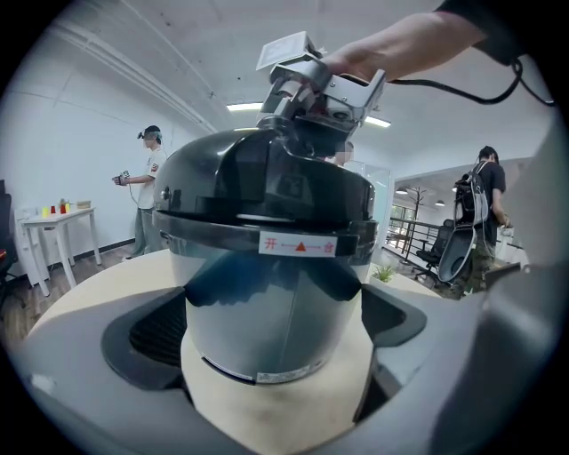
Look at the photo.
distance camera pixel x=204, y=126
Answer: about 2.683 m
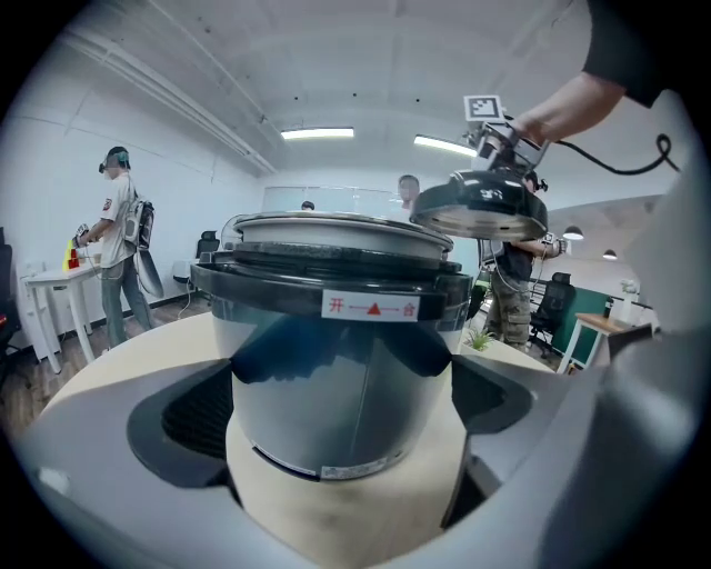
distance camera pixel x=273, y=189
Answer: about 3.570 m
